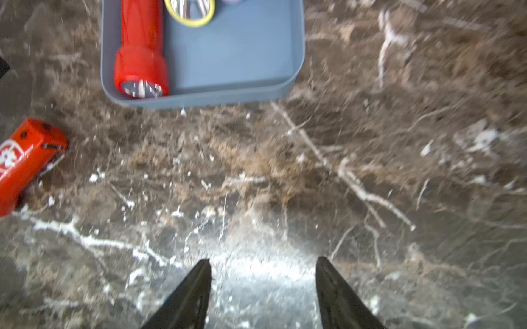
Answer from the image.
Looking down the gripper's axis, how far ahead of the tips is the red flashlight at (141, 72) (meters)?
About 0.117m along the axis.

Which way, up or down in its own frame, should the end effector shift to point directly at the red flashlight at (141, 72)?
In gripper coordinates, the vertical direction toward the red flashlight at (141, 72) is up.

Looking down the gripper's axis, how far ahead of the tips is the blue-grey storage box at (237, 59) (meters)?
About 0.159m along the axis.

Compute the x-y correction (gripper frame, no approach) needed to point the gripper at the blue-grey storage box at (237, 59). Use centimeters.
Aligning the claw with the blue-grey storage box at (237, 59) in the gripper's own frame takes 2.9cm to the left and 9.2cm up.

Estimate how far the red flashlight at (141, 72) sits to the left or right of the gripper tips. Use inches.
For the red flashlight at (141, 72): 4.3in to the left.

